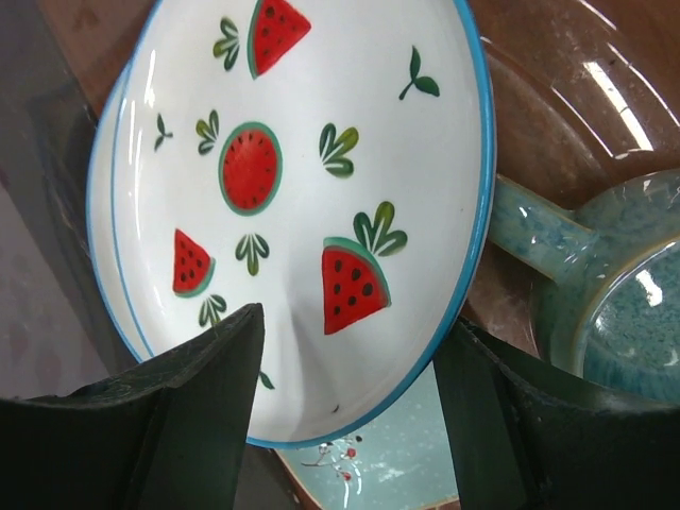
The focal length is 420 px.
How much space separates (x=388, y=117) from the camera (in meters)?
0.138

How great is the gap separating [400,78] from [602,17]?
0.323ft

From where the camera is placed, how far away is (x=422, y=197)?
0.133 m

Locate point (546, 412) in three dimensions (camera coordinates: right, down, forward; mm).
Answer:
(29, 22, 61)

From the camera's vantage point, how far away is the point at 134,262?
22.6cm

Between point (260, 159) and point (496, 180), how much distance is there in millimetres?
98

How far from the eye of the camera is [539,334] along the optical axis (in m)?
0.149

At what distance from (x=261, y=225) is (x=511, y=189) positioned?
103 mm

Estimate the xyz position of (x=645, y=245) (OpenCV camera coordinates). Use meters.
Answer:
(0.080, -0.004, 0.112)

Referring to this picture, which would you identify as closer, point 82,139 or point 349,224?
point 349,224

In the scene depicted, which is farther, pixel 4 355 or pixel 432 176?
pixel 4 355

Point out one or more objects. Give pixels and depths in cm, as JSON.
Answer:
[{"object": "dark teal mug", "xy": [622, 320], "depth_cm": 11.9}]

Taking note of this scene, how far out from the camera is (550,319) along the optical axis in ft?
0.449

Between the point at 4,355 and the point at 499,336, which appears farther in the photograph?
the point at 4,355

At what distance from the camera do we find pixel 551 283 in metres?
0.140

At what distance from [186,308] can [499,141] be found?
0.175 metres

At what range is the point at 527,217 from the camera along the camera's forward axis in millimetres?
132

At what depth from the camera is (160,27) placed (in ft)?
0.651
